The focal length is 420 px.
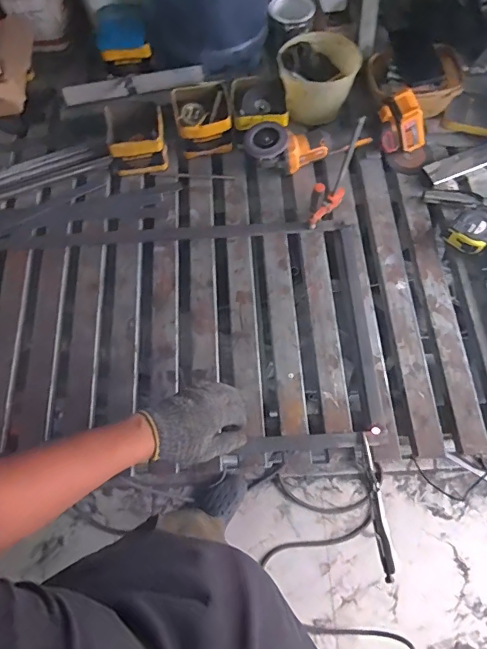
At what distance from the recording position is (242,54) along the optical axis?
0.958 m

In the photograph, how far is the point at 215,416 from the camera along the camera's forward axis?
23.06 inches

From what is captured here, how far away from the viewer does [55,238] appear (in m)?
0.865

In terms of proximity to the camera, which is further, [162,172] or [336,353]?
[162,172]

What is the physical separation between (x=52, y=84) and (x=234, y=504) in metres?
1.341

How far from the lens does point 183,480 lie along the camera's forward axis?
1.475 metres

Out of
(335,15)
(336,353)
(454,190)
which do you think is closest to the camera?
(336,353)

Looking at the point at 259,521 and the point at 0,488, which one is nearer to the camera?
the point at 0,488

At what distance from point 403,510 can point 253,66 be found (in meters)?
1.433

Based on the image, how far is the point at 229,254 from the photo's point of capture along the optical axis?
2.800ft

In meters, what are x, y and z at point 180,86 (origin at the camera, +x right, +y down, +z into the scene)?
(-0.139, -0.523, 0.921)

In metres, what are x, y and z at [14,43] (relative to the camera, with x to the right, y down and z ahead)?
(-0.503, -0.617, 0.920)

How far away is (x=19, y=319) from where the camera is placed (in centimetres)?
81.5

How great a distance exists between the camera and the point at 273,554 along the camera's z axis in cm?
138.4

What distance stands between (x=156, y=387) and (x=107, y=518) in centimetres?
93.2

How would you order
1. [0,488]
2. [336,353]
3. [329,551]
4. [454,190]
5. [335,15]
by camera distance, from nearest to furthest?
[0,488]
[336,353]
[454,190]
[335,15]
[329,551]

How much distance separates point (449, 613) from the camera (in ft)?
4.337

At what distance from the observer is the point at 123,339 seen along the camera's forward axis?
78.9 cm

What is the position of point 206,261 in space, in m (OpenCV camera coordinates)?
(-0.075, -0.127, 0.849)

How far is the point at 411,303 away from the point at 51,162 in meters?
0.822

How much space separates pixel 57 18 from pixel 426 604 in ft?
6.389

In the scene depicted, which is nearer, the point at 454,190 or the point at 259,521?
the point at 454,190

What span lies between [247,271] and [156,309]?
0.643ft
